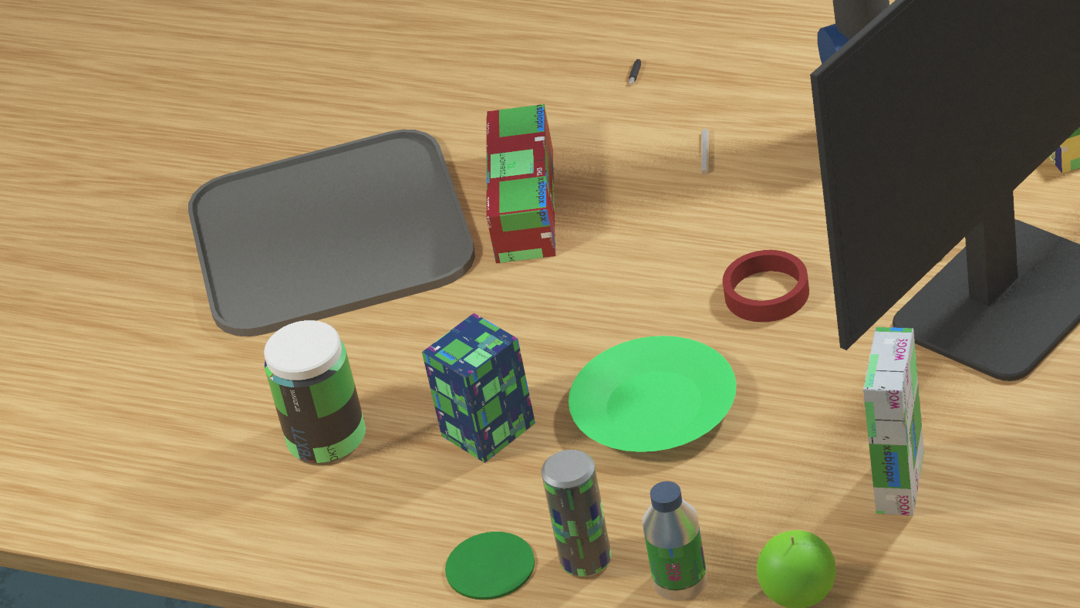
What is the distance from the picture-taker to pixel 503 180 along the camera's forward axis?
3.308m

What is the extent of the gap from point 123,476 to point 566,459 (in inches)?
21.69

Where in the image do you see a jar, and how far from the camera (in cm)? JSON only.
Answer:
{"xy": [314, 391], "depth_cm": 302.7}

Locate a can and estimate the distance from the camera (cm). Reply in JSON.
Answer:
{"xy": [576, 512], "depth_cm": 285.3}

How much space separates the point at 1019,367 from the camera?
303.7cm

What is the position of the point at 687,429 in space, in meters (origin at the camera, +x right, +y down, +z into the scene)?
(0.155, 0.131, 3.044)

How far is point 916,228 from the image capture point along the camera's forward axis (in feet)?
9.569

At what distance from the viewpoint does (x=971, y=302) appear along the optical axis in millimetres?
3124

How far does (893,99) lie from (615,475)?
0.510m

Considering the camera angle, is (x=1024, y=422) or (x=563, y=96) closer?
(x=1024, y=422)

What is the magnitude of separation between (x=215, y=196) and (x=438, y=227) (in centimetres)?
29.3

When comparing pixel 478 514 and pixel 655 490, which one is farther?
pixel 478 514

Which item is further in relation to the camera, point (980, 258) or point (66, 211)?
point (66, 211)

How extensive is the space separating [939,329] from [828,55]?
14.46 inches

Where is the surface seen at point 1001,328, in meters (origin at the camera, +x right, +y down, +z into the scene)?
(0.490, 0.026, 3.087)

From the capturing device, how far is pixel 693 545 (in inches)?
111.61

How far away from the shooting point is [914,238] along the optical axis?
2.920 m

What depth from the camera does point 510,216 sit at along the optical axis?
3263mm

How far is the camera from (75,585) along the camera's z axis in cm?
431.5
